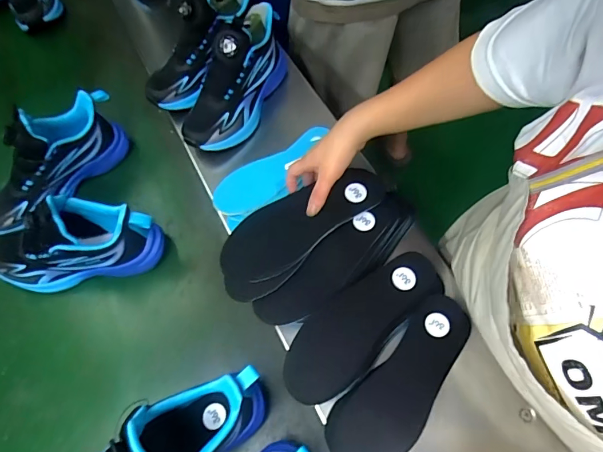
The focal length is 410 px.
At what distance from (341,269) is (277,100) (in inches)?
15.12

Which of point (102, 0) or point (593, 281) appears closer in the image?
point (593, 281)

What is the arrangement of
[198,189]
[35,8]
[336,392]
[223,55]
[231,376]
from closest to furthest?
[231,376], [336,392], [223,55], [198,189], [35,8]

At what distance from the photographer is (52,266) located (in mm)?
544

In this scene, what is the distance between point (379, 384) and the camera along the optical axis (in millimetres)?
460

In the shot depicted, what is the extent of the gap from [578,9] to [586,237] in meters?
0.141

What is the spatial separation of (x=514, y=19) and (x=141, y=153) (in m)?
0.584

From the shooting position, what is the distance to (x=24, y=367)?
550mm

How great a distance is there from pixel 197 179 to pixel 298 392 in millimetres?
374

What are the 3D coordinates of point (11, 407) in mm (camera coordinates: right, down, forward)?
(-374, 233, 523)

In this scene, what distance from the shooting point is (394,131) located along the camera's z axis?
0.452m

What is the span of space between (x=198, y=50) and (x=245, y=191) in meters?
0.251

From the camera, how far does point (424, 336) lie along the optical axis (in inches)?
18.69

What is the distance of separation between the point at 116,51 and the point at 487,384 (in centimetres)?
87.2

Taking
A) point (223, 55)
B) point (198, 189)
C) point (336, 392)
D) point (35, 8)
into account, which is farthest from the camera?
point (35, 8)

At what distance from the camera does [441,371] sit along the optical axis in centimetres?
46.3

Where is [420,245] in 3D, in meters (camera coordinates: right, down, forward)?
(0.168, 0.027, 0.569)

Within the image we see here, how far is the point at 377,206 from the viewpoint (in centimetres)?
52.6

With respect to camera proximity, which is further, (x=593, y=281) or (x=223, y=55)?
(x=223, y=55)

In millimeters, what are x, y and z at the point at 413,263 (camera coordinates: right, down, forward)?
(139, 46, 500)

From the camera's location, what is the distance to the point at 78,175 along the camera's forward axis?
2.064 feet

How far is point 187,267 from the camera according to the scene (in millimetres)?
605
